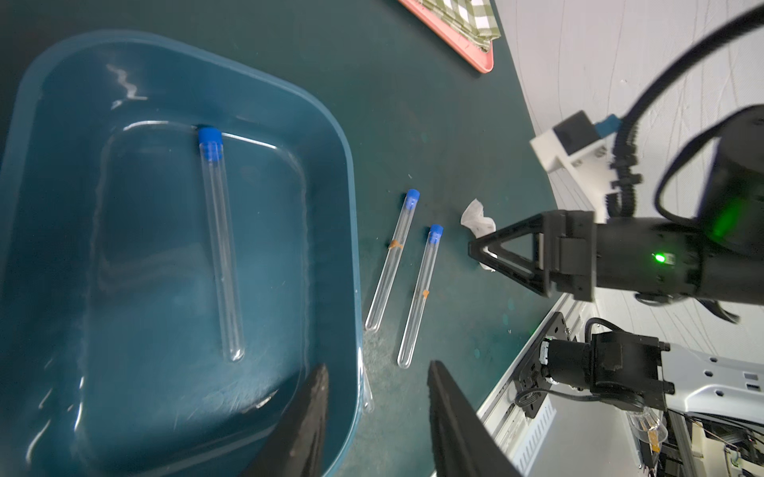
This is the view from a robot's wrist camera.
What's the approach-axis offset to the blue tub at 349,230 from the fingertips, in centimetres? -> 11.1
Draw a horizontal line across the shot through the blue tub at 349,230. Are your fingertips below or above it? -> below
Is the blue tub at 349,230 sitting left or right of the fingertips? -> left
